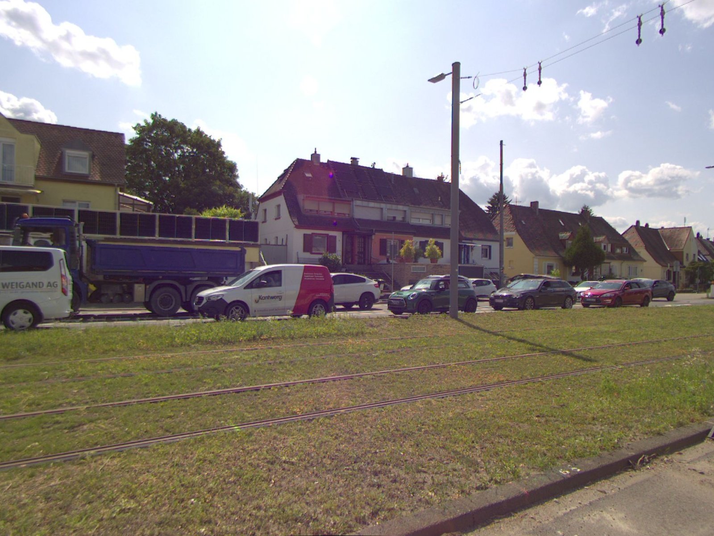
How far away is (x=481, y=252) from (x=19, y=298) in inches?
1570

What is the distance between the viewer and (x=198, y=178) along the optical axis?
4022 cm

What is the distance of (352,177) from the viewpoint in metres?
39.0

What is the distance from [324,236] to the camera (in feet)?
113

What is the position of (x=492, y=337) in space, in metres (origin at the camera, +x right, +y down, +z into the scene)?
(3.26, 1.61, 10.74)

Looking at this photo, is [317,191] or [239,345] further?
[317,191]

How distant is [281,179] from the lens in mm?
34750

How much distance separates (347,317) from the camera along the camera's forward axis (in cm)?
1239

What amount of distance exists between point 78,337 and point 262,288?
5.41m

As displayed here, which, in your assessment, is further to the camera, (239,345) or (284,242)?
(284,242)

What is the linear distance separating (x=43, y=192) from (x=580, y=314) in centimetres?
2775

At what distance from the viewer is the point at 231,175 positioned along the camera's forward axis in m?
43.3

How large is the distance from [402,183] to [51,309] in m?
35.9

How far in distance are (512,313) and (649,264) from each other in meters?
60.9

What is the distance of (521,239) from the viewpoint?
160ft

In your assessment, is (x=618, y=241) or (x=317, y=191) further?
(x=618, y=241)

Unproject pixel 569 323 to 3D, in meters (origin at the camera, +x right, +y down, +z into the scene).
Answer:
(6.77, 1.69, 14.31)

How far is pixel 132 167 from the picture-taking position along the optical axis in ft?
136

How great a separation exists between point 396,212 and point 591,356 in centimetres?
3109

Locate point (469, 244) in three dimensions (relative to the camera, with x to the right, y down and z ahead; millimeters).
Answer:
(10798, -2175, 42919)

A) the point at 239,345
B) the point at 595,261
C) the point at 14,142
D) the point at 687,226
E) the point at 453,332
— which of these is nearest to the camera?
the point at 239,345

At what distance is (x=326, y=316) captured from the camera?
12583 mm

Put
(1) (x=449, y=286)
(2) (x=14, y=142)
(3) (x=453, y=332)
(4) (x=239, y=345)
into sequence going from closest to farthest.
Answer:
(4) (x=239, y=345) → (3) (x=453, y=332) → (1) (x=449, y=286) → (2) (x=14, y=142)
